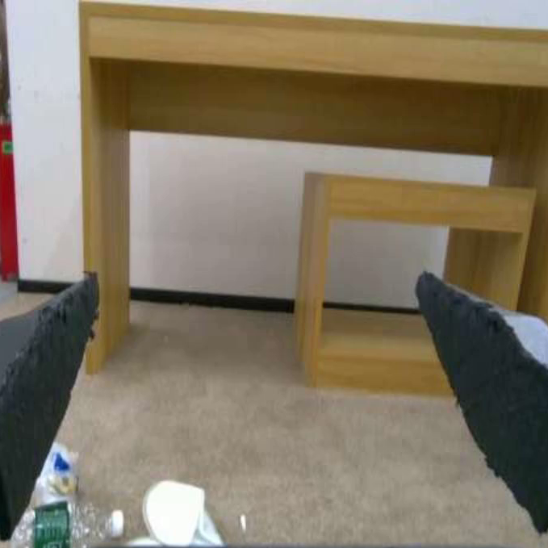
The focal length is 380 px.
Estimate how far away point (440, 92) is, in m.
1.279
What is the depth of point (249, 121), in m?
1.324
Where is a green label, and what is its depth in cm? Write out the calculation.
Position in the image: (51, 517)
Edge pixels: (34, 537), (69, 537)
Size in pixels = 69 - 34 = 35 px
Physical size ≈ 5.1 cm
Depth = focal length × physical size / size in pixels = 380 × 5.1 / 35 = 55.4 cm
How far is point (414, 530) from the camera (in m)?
0.694
